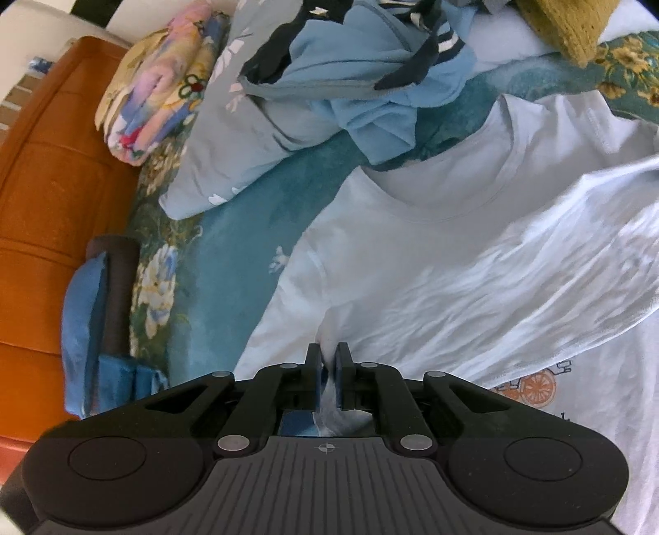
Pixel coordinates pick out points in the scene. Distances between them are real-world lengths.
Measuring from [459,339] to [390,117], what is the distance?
7.63 inches

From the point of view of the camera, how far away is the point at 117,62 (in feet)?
2.818

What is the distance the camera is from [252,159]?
1.222 feet

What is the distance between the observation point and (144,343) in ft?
1.872

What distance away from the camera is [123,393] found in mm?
405

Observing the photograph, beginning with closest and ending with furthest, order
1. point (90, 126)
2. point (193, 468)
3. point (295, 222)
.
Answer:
1. point (193, 468)
2. point (295, 222)
3. point (90, 126)

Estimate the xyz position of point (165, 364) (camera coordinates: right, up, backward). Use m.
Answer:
(-0.294, -0.153, -0.493)

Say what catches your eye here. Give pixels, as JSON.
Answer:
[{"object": "headboard", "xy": [49, 206]}]

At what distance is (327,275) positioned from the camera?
0.305m

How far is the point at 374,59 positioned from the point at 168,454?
0.277 metres

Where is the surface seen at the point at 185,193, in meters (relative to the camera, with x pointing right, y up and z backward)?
(-0.227, 0.139, -0.443)

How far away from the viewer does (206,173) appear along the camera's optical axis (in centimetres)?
41.8

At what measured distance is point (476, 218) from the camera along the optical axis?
215mm

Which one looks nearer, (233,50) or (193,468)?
(193,468)

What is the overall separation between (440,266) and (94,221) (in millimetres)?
1009

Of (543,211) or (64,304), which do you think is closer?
(543,211)

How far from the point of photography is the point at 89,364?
0.529 meters

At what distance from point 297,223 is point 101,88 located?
1.215 metres
